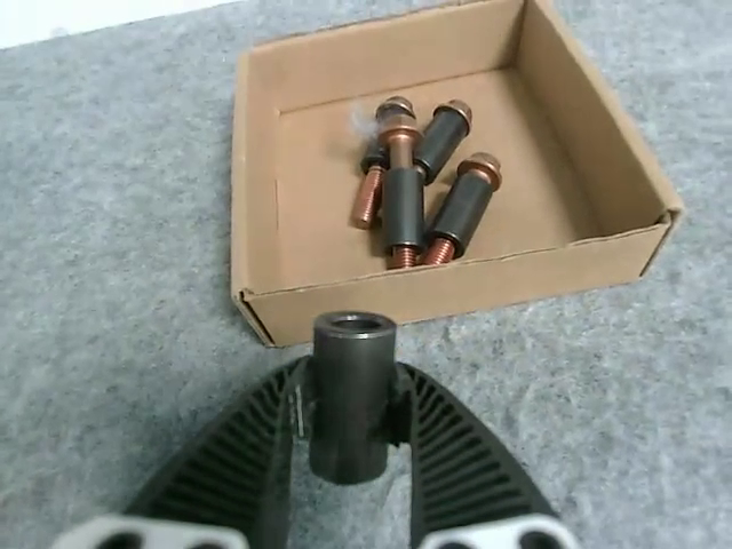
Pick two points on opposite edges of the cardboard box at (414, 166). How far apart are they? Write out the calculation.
True span ≈ 16.1 cm
Endpoints: (232, 200), (634, 127)
Span in the image = √((634 - 232)² + (200 - 127)²) = 409 px
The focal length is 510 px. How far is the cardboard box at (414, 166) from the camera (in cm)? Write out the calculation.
Distance from the camera = focal length × true span / span in the image = 510 × 16.1 / 409 = 20.1 cm
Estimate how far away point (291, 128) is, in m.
0.287
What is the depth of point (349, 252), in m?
0.232
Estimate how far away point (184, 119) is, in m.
0.307
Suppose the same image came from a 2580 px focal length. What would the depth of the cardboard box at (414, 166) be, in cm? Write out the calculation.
Distance from the camera = focal length × true span / span in the image = 2580 × 16.1 / 409 = 101.6 cm
